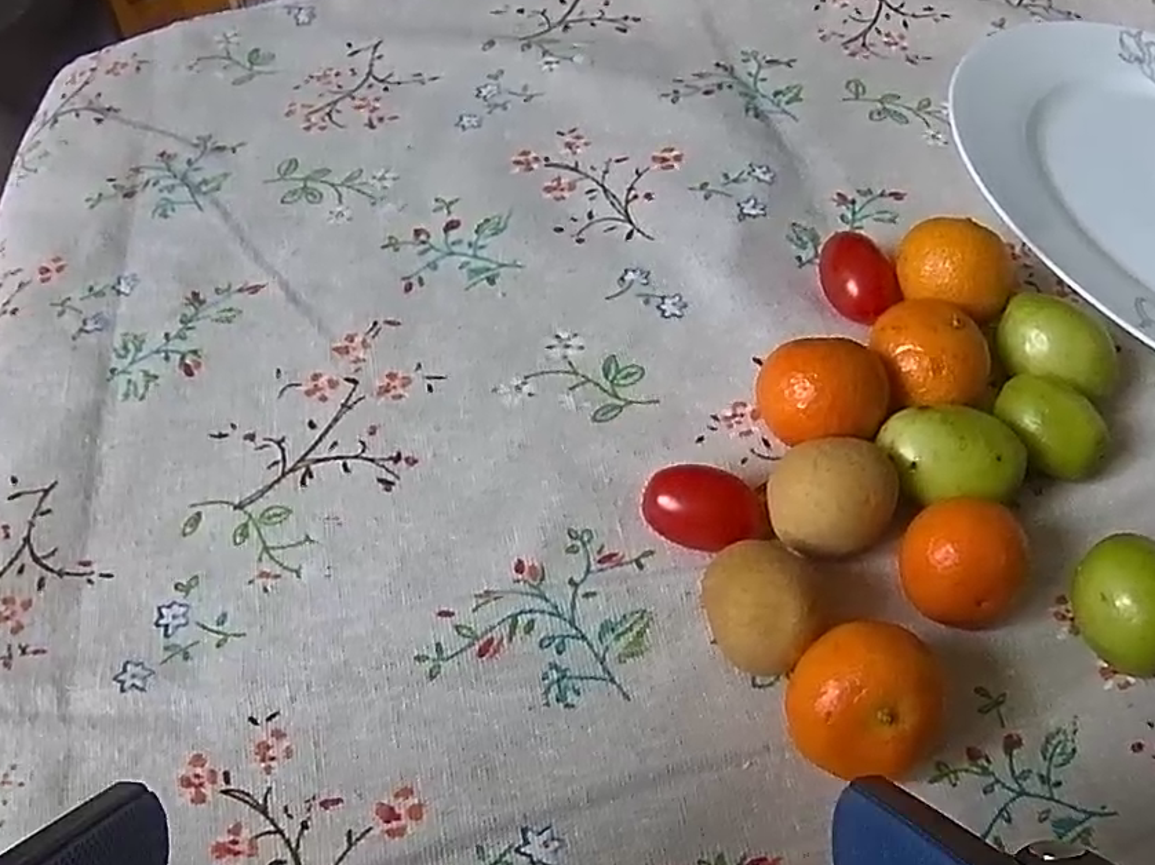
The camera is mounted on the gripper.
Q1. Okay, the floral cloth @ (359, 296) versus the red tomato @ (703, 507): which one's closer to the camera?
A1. the red tomato

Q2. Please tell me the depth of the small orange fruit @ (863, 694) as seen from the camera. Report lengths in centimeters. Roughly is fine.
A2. about 19 centimeters

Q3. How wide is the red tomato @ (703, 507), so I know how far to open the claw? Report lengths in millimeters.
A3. about 19 millimeters

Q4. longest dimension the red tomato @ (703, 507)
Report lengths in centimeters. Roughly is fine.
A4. about 3 centimeters

